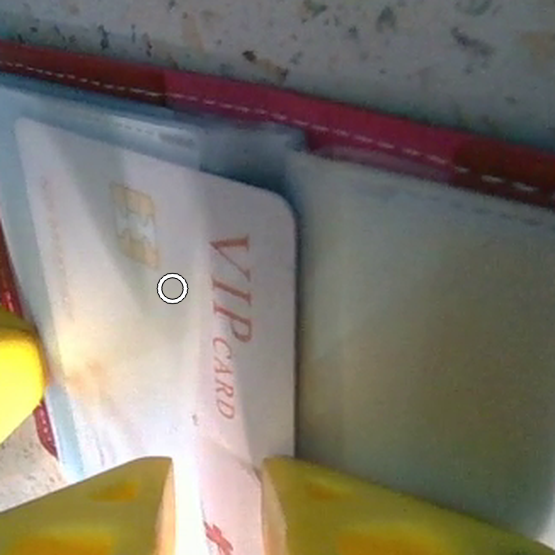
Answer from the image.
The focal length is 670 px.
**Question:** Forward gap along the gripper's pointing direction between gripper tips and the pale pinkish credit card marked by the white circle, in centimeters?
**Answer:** 1.0 centimeters.

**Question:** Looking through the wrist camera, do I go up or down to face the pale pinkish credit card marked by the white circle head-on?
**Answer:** Up.

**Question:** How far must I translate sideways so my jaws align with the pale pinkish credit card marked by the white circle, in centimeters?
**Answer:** Left 0.6 centimeters.

